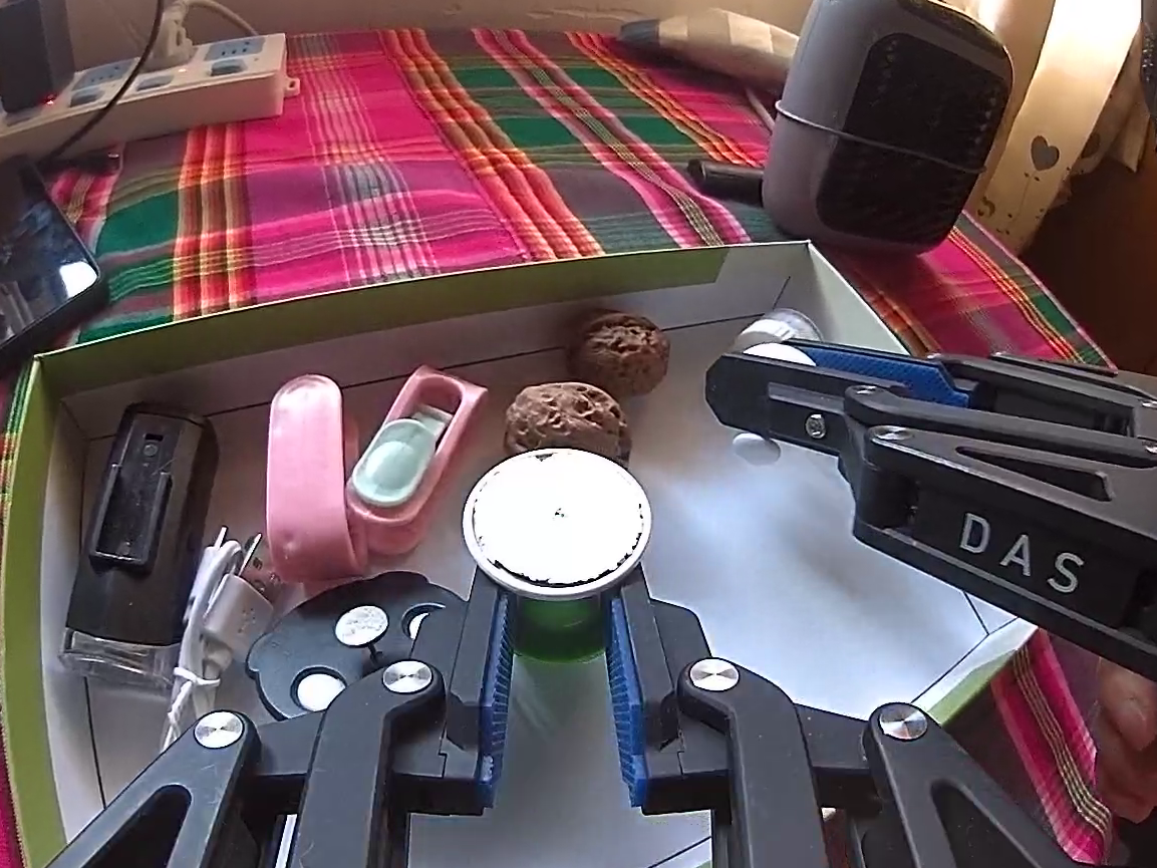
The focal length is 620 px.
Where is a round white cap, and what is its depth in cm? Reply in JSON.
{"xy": [557, 521], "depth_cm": 10.8}
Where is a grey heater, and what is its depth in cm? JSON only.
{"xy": [883, 119], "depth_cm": 21.3}
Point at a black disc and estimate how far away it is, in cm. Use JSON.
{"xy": [346, 646], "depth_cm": 9.7}
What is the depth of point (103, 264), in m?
0.181
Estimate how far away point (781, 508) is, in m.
0.167
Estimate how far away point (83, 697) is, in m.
0.095
